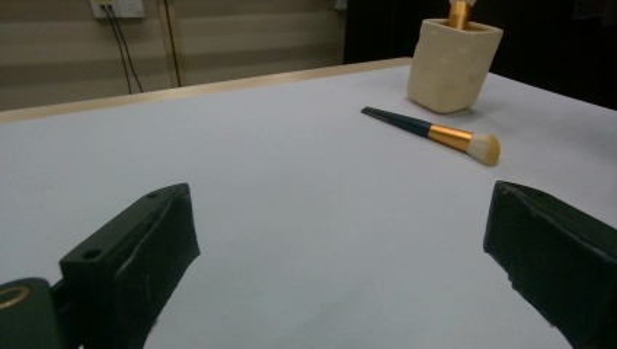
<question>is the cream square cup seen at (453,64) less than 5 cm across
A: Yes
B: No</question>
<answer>B</answer>
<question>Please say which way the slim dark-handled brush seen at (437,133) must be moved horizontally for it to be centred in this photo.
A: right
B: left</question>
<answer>B</answer>
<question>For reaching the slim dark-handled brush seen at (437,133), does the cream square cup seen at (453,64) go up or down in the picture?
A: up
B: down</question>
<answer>B</answer>
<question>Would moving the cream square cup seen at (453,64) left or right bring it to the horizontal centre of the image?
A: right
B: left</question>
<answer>B</answer>
